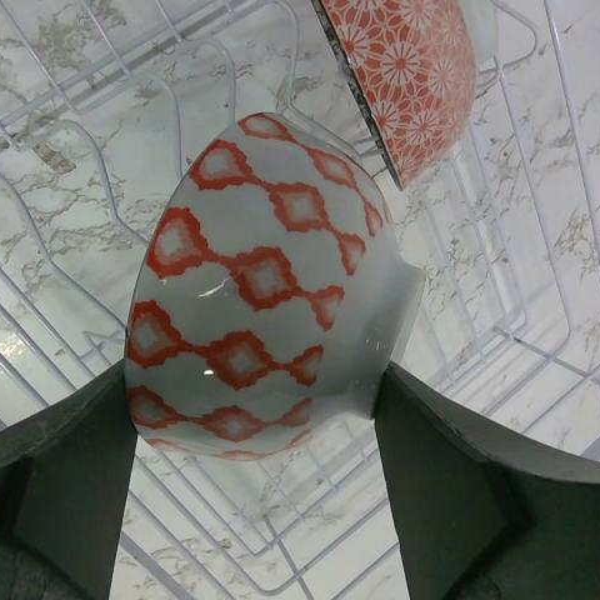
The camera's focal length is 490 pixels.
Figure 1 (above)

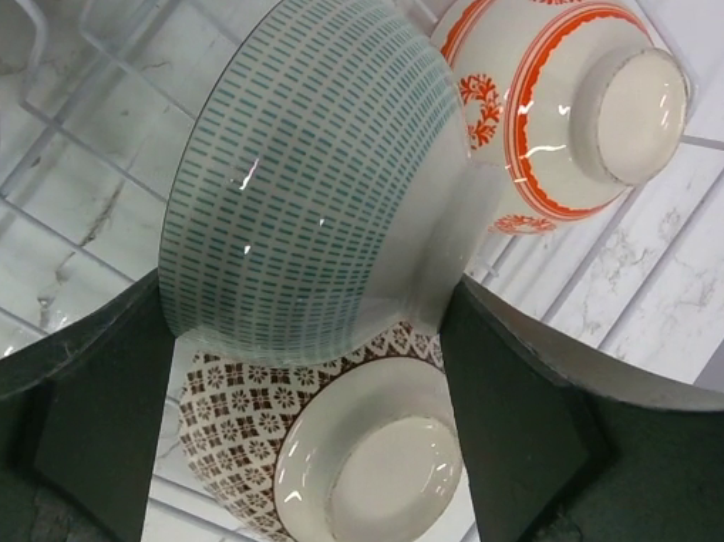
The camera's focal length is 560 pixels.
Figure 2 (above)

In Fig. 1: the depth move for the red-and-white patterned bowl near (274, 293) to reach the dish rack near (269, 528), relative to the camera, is farther
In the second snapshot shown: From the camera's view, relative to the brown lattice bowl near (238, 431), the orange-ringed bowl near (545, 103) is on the right.
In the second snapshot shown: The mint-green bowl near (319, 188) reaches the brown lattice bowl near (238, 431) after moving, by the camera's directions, 3 centimetres to the left, 8 centimetres down and 7 centimetres forward.
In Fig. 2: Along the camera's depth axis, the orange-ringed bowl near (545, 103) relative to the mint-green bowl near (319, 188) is farther.
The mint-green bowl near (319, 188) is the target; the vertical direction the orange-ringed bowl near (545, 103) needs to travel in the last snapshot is down.
